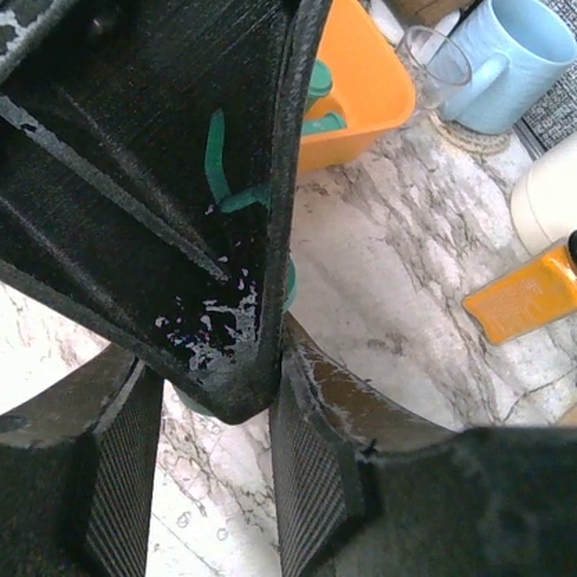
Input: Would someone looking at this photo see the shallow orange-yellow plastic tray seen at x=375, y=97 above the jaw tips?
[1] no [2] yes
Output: [2]
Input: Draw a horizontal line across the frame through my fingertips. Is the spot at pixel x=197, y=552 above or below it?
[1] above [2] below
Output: [2]
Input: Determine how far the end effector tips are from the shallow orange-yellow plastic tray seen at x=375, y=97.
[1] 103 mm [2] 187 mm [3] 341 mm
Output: [3]
